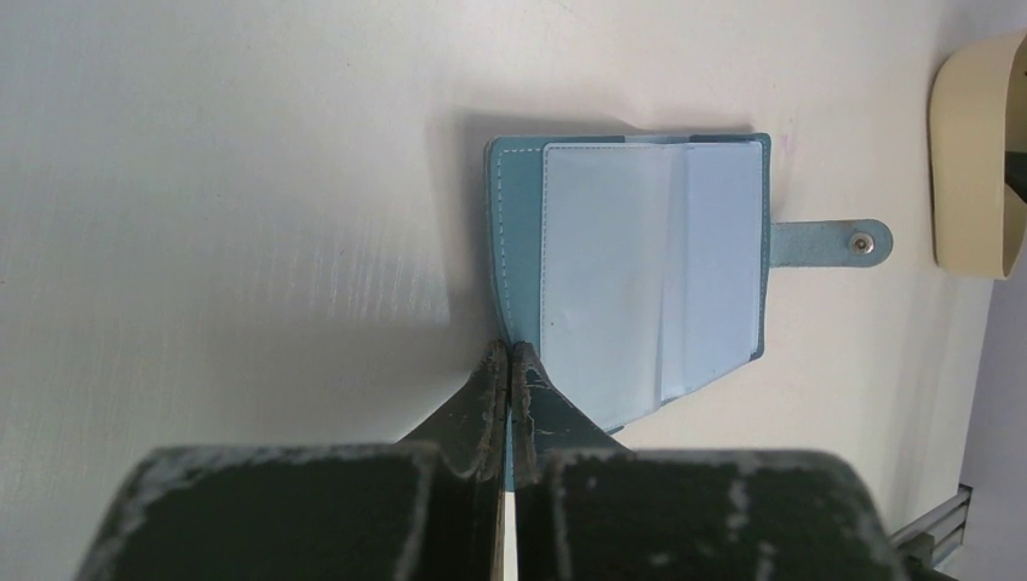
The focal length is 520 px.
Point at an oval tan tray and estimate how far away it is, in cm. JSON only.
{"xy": [979, 96], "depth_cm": 35.8}
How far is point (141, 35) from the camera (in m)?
0.09
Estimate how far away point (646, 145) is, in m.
0.17
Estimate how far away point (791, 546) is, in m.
0.03
